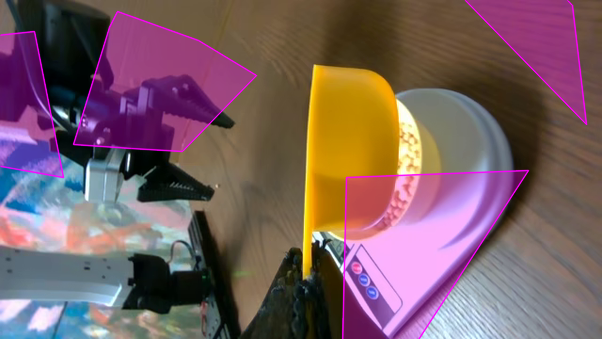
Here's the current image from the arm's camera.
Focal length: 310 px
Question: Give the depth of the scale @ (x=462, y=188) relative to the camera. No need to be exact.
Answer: Maybe 0.22 m.

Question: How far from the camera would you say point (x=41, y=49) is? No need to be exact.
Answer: That's 0.29 m.

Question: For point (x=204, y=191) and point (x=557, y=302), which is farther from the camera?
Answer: That's point (x=204, y=191).

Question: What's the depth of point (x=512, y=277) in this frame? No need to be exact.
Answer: 0.21 m, roughly.

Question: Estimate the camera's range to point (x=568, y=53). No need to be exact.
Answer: 0.21 m or so.

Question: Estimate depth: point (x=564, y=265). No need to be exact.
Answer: That's 0.19 m.

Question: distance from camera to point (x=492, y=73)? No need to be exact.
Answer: 0.25 m, roughly.

